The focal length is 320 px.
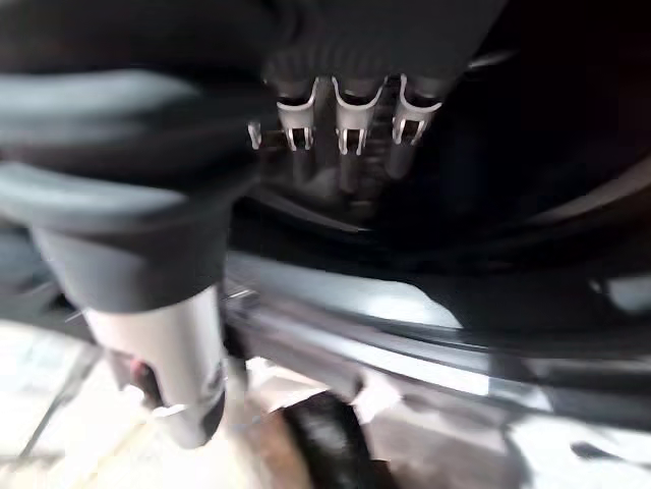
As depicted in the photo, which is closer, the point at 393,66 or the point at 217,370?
the point at 393,66

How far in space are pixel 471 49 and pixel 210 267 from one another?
7.5 cm

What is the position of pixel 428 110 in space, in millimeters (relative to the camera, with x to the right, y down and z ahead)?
(42, -52, 113)

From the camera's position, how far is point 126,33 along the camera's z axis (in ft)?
0.139

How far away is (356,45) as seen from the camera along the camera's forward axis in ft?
0.210

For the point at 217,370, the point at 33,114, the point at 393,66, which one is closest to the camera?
the point at 33,114

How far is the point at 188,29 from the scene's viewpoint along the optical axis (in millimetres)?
45

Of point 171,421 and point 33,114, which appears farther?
point 171,421

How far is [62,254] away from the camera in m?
0.062

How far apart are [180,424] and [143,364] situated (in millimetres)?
27

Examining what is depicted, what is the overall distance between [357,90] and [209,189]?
73 millimetres

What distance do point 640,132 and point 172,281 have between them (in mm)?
243

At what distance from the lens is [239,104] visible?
58mm

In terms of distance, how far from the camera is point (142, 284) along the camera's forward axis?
0.068 metres

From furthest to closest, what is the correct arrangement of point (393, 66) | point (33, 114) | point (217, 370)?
1. point (217, 370)
2. point (393, 66)
3. point (33, 114)

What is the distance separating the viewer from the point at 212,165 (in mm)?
63

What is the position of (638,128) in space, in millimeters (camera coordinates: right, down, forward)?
(176, -70, 170)

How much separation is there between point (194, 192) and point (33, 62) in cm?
2.7

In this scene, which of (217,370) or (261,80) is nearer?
(261,80)

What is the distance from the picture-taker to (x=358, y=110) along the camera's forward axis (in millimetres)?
122

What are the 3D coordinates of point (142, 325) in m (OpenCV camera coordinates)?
(-0.039, 0.015, 0.075)

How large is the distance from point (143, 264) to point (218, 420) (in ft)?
0.235

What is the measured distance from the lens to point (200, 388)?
0.301 feet
